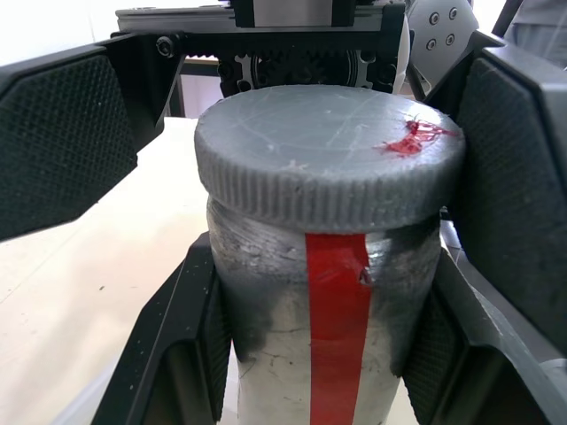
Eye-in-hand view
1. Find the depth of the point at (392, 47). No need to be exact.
9 cm
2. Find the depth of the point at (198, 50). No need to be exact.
10 cm
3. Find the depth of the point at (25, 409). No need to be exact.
22 cm
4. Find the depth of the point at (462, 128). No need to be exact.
6 cm
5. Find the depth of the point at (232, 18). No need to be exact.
9 cm
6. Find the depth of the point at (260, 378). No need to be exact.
7 cm
